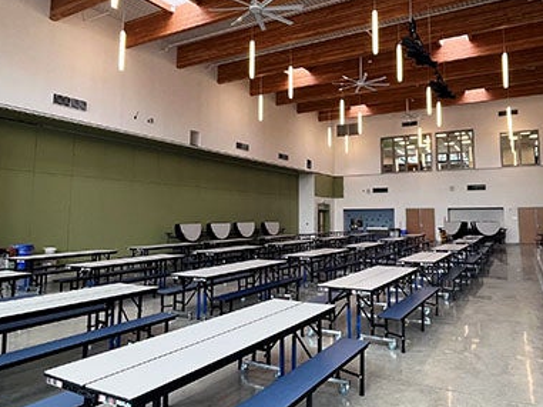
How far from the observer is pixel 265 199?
16.2 m

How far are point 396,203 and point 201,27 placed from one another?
12.5m

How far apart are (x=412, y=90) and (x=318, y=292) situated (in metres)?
10.0

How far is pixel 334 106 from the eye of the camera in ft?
56.4

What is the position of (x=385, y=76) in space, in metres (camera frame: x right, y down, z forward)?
(3.62, -3.99, 12.73)

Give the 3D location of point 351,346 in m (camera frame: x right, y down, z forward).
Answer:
(0.60, 1.03, 3.12)

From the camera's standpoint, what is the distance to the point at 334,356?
291 centimetres

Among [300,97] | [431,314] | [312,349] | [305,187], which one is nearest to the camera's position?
[312,349]

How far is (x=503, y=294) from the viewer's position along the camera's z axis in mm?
6537

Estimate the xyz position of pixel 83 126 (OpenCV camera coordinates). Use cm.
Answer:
(-400, -170, 943)

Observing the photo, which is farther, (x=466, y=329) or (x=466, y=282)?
(x=466, y=282)

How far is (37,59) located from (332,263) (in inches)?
279

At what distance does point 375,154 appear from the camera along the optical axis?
19.1m

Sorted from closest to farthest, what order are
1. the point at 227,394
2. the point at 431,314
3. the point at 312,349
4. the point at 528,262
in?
the point at 227,394 < the point at 312,349 < the point at 431,314 < the point at 528,262

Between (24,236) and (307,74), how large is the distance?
883cm

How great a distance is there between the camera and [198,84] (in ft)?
39.4

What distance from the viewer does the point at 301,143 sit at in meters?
17.1

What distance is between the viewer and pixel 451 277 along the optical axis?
7.45m

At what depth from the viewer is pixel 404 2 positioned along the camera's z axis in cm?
765

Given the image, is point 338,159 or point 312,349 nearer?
point 312,349

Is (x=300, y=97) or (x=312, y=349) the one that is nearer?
(x=312, y=349)

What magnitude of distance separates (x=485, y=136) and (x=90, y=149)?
48.1ft

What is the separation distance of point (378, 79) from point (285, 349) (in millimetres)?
10192
